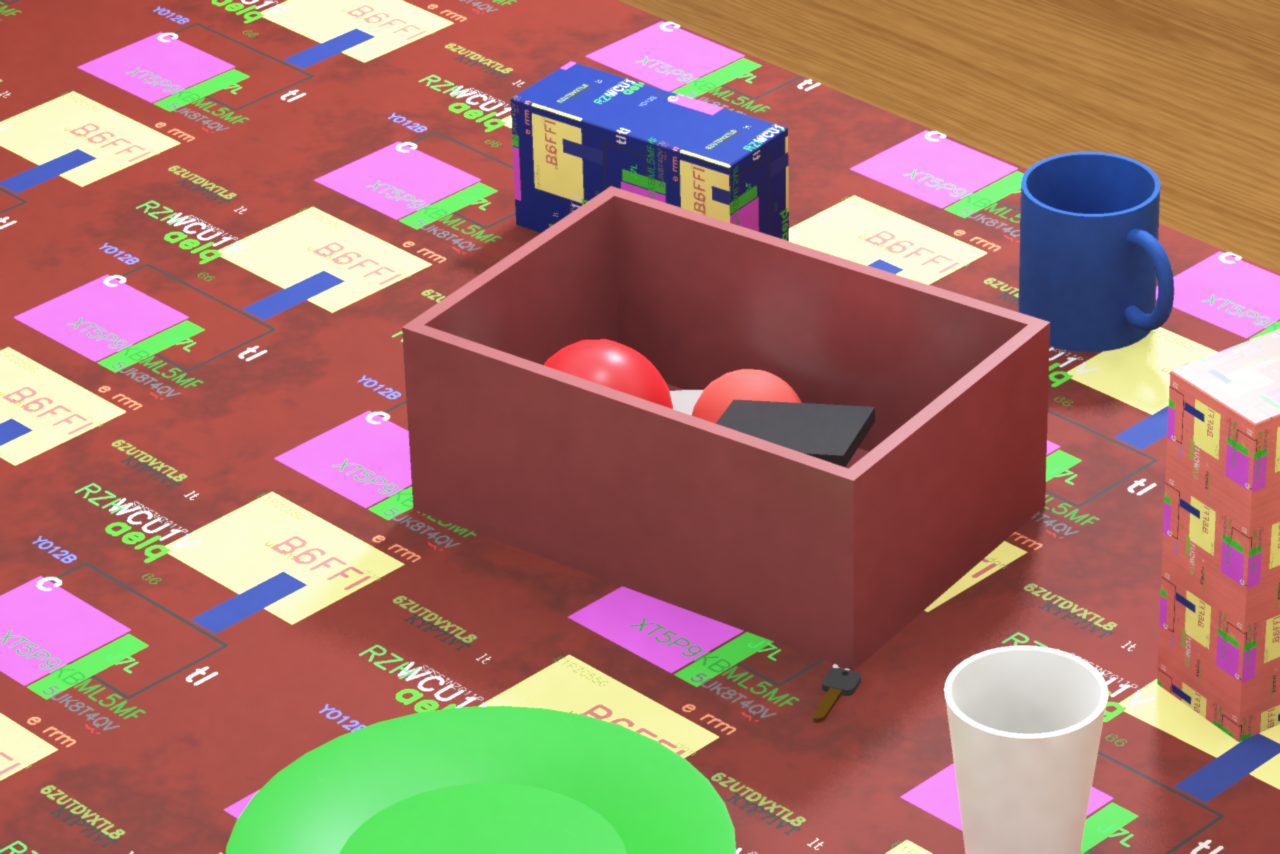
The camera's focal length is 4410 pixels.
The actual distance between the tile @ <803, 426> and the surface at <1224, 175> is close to 2.4 m.
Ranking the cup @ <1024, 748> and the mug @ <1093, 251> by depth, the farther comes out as the mug.
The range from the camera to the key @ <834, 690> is 2.3 m.
